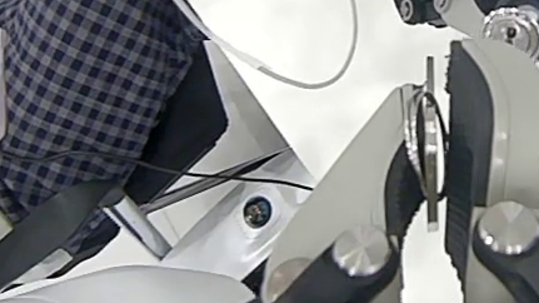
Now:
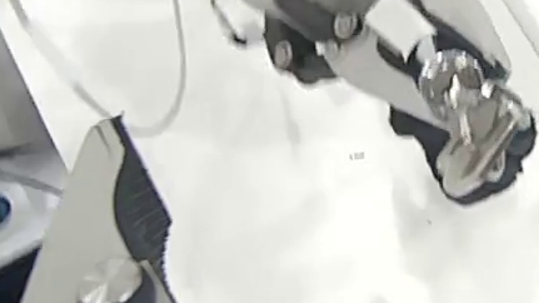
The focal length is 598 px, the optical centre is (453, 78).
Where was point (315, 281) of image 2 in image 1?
hidden
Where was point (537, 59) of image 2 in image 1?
out of view
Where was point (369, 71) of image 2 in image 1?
moved
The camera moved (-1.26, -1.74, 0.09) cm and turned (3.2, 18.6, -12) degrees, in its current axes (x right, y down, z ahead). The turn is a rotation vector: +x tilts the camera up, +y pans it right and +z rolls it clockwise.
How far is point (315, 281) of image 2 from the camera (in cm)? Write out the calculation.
In image 1: hidden, so can't triangulate
Depth by eye ≈ 46.6 cm
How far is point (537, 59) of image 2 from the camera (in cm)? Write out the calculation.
In image 1: out of view, so can't triangulate
Depth by eye ≈ 50.3 cm
